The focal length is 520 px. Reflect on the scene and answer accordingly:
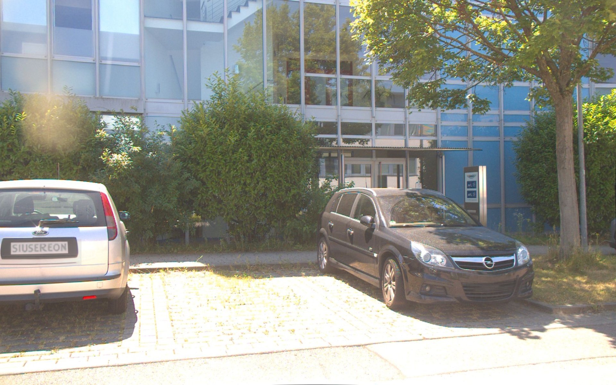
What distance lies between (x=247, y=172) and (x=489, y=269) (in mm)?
6546

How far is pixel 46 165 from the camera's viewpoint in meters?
10.2

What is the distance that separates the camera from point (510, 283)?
235 inches

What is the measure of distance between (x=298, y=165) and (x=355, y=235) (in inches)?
189

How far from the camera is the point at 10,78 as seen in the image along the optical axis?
13738 mm

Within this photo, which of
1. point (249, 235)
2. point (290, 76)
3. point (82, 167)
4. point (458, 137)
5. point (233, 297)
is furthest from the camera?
point (290, 76)

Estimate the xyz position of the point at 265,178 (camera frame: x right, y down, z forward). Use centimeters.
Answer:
(-109, -23, 1176)

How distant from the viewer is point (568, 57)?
9440 mm

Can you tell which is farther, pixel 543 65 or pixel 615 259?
pixel 615 259

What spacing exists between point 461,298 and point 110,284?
3800 millimetres

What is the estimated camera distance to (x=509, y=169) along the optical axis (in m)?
18.3

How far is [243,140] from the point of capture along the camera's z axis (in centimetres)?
1171

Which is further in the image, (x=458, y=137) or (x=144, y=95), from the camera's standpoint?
(x=458, y=137)

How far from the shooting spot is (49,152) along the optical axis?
1034 cm

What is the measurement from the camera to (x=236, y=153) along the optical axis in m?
11.4

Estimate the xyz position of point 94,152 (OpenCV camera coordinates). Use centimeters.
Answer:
(-449, -73, 1066)

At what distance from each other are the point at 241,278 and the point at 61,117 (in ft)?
16.9

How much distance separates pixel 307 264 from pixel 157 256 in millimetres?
3105

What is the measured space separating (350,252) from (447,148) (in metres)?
10.9

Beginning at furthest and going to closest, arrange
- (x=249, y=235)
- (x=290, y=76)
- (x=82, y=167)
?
(x=290, y=76) → (x=249, y=235) → (x=82, y=167)

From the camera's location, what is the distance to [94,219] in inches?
256

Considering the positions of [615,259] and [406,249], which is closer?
[406,249]

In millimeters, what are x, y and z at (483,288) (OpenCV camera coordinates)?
(1931, 1069, 5853)
